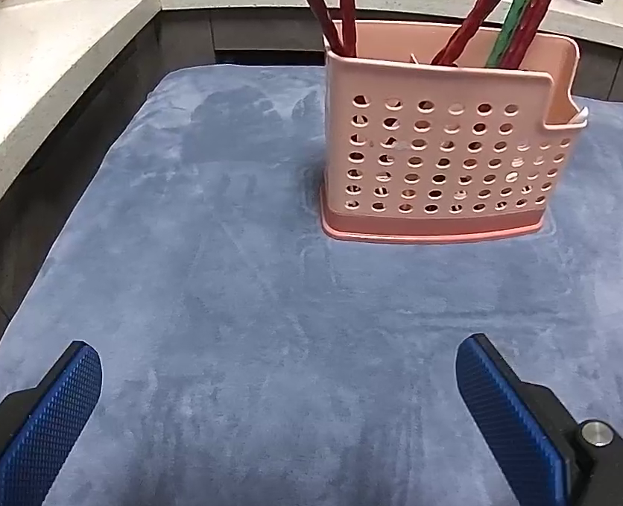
Query: Work out how far the surface at 218,37 is from the camera's viewpoint.
Result: about 668 millimeters
Query: Now find how far the surface at 218,37 is from the surface at 250,109.
Result: about 306 millimeters
Query: How much farther off is the surface at 250,109 than the surface at 458,170?
Result: about 161 millimeters
